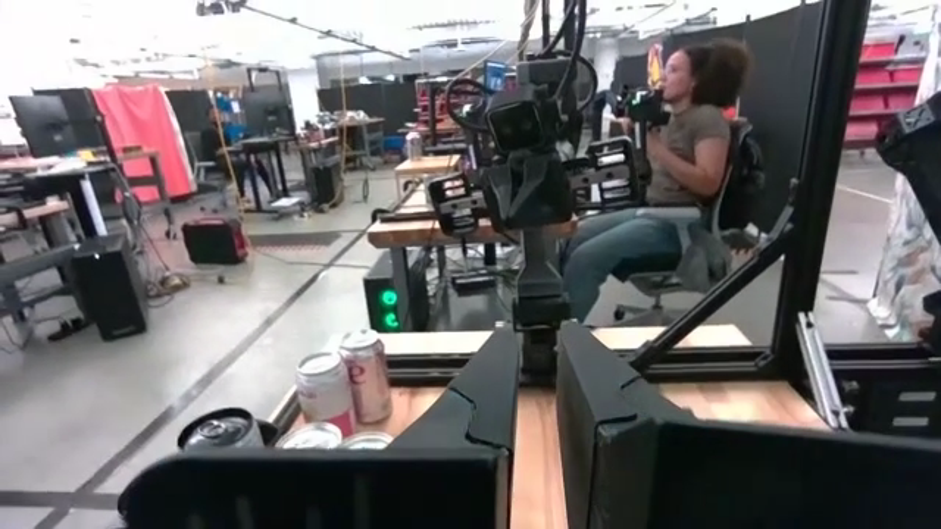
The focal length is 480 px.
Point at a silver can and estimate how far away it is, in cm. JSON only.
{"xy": [318, 435], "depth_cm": 41.0}
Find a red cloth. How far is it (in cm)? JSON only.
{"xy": [133, 105], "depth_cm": 460.7}
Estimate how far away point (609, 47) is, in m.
4.699
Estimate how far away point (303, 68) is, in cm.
521.8
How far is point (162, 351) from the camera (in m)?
2.895
